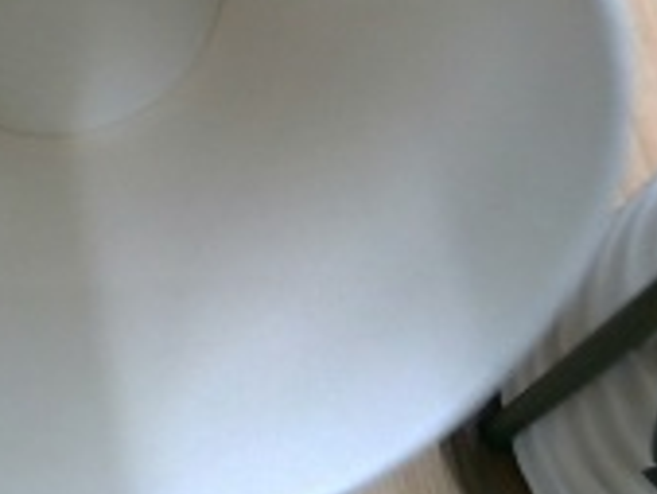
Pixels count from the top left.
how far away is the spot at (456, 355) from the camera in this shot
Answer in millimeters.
Close to 108 millimeters.
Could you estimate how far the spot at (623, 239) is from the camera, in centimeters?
Roughly 17.4 centimeters from the viewpoint.
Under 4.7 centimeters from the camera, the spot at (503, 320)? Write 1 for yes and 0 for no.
0
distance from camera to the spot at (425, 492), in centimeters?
About 21.7 centimeters from the camera.
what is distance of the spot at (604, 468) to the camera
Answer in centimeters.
Its depth is about 17.5 centimeters.
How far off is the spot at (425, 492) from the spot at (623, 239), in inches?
It comes to 3.2 inches.
